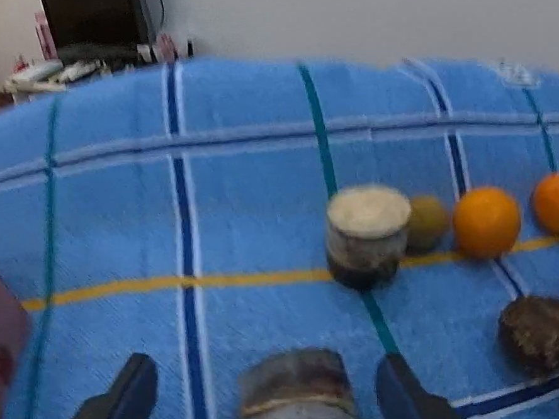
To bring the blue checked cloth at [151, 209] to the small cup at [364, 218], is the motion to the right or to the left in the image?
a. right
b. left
a
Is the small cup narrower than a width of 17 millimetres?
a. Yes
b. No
b
